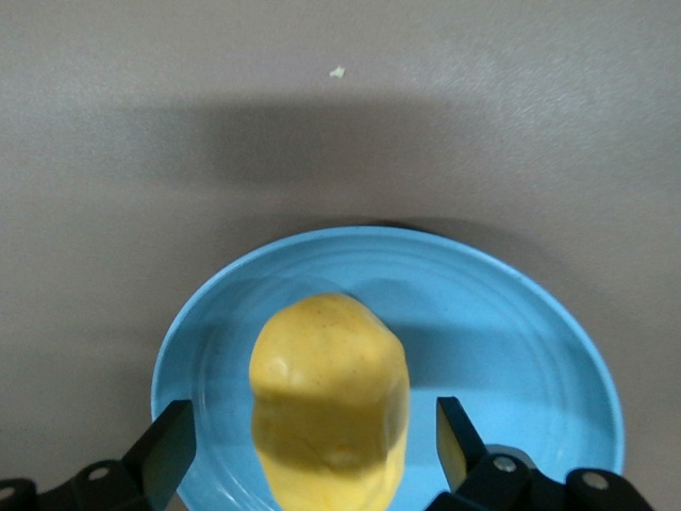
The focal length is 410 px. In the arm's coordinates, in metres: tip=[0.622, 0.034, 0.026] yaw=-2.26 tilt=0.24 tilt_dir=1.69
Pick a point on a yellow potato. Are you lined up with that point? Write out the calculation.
Yellow potato: at (327, 372)
Going straight down, the gripper lands at: (315, 407)
Gap right in the image ≈ 0.008 m
Gap up in the image ≈ 0.026 m
Image right, in the arm's axes = (cos(yaw), sin(yaw)) = (cos(-2.26), sin(-2.26)) = (-0.636, -0.772)
Image up, in the arm's axes = (-sin(yaw), cos(yaw)) = (0.772, -0.636)
Move = gap right × image right + gap up × image up = 0.008 × (-0.636, -0.772) + 0.026 × (0.772, -0.636) = (0.015, -0.023) m
Goal = tip + move = (0.622, 0.034) + (0.015, -0.023) = (0.637, 0.011) m
Length of the move = √(0.015² + (-0.023)²) = 0.027 m
Lined up (within 0.02 m)? 0.027 ≥ 0.02, so no
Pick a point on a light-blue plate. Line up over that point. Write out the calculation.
Light-blue plate: at (491, 341)
Going straight down, the gripper lands at: (315, 407)
Gap right in the image ≈ 0.070 m
Gap up in the image ≈ 0.020 m
Image right, in the arm's axes = (cos(yaw), sin(yaw)) = (cos(-2.26), sin(-2.26)) = (-0.636, -0.772)
Image up, in the arm's axes = (-sin(yaw), cos(yaw)) = (0.772, -0.636)
Move = gap right × image right + gap up × image up = 0.070 × (-0.636, -0.772) + 0.020 × (0.772, -0.636) = (-0.029, -0.067) m
Goal = tip + move = (0.622, 0.034) + (-0.029, -0.067) = (0.593, -0.033) m
Length of the move = √((-0.029)² + (-0.067)²) = 0.073 m
Already lined up (within 0.02 m)? 0.073 ≥ 0.02, so no
